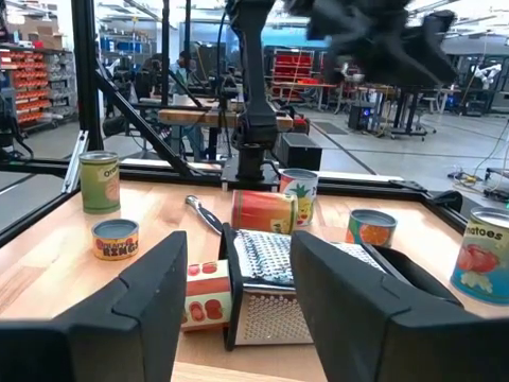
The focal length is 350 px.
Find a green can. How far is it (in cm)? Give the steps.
Pixel: (99, 160)
Edge pixels: (98, 151), (101, 213)
Size in pixels = √((101 − 98)² + (213 − 151)²) = 62 px
Physical size ≈ 10.9 cm
Distance from the camera = focal length × physical size ÷ size in pixels = 350 × 10.9 ÷ 62 = 61.5 cm
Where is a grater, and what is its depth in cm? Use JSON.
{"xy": [266, 319], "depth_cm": 31.0}
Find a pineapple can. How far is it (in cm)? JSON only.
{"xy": [299, 184], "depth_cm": 57.5}
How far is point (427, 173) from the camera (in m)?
3.73
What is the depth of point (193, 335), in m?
0.34
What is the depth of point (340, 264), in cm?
8.0
